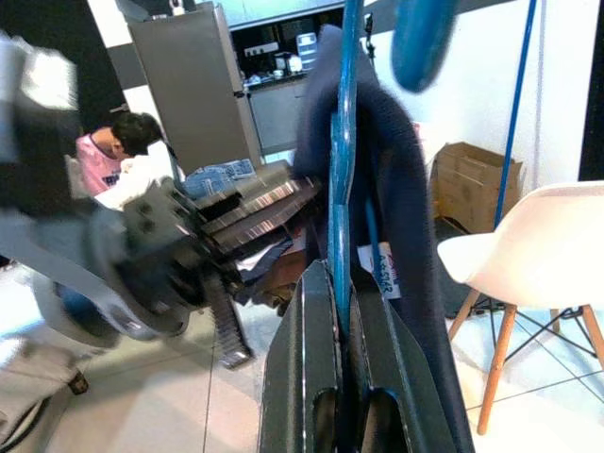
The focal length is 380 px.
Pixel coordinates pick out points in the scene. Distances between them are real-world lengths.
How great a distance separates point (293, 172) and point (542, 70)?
1.508m

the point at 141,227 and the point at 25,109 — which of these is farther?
the point at 141,227

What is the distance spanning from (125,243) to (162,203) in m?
0.023

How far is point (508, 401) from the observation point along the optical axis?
1030 mm

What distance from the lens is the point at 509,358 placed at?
1029 millimetres

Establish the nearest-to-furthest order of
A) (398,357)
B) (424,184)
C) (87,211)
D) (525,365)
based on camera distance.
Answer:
(398,357) → (424,184) → (87,211) → (525,365)

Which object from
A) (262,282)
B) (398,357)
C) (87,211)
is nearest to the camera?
(398,357)

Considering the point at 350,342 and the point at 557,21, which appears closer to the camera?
the point at 350,342

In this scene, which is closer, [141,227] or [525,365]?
[141,227]

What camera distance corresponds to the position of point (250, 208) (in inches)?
6.50

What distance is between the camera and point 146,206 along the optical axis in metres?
0.165

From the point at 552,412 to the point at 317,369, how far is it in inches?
48.33

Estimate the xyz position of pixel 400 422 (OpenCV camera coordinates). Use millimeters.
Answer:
(16, 33, 61)

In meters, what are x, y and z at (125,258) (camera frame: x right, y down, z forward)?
(-0.073, 0.015, 0.157)

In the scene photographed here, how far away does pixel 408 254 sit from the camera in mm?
117

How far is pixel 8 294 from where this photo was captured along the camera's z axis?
178 millimetres

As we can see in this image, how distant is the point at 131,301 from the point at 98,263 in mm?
23

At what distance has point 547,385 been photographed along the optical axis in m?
1.046

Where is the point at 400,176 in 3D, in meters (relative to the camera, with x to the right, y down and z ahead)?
(0.029, -0.013, 0.112)

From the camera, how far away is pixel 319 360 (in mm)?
68

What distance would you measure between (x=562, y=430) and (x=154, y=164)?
1.231 meters

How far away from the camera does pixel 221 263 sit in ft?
0.558

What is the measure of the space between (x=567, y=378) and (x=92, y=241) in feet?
4.240
